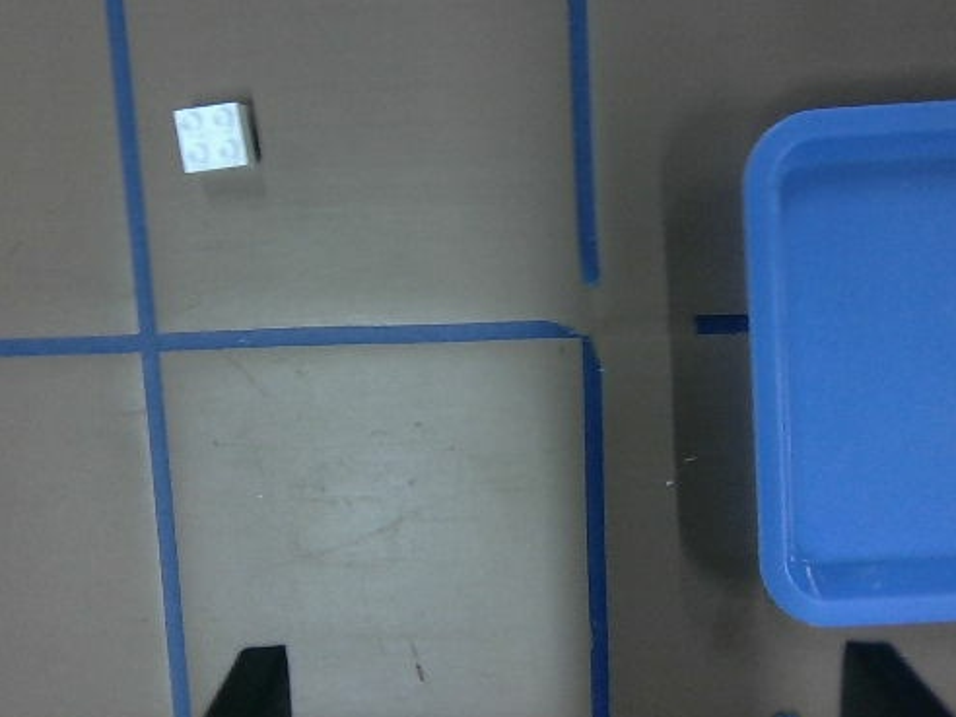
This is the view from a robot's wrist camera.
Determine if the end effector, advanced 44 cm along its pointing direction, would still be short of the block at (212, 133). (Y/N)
N

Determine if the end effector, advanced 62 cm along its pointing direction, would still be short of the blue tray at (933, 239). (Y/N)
N

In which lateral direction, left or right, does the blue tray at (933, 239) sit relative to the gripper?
right

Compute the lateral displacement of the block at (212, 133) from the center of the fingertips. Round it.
16 cm left

